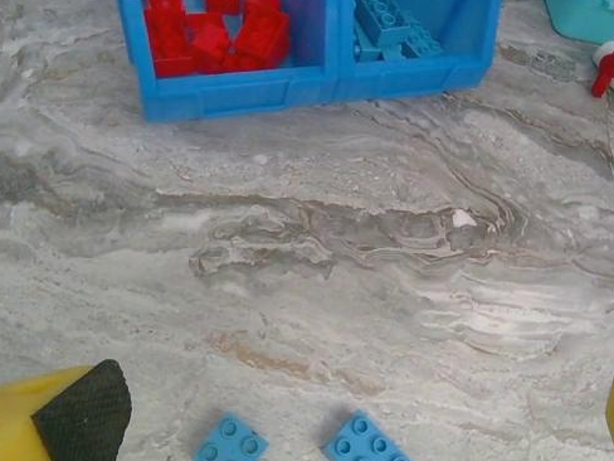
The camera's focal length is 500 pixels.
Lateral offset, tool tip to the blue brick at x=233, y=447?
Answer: 74 mm left
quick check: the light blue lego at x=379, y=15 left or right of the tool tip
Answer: right
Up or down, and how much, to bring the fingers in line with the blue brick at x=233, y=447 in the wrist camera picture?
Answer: 177 mm down
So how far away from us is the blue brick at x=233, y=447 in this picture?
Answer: 285 mm
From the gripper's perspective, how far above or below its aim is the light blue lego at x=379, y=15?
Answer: 36 mm up
